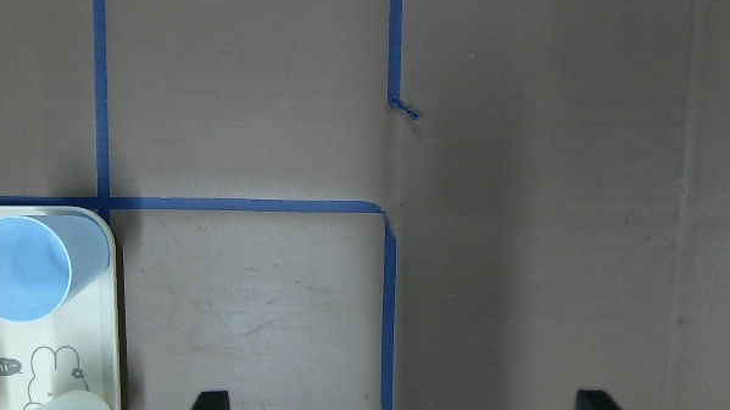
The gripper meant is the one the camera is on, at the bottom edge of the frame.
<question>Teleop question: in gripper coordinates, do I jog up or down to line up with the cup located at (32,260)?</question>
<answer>down</answer>
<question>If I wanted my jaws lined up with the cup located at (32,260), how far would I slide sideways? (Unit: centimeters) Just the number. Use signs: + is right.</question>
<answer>-28.4</answer>
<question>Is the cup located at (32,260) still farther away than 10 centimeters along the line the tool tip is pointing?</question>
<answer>yes</answer>
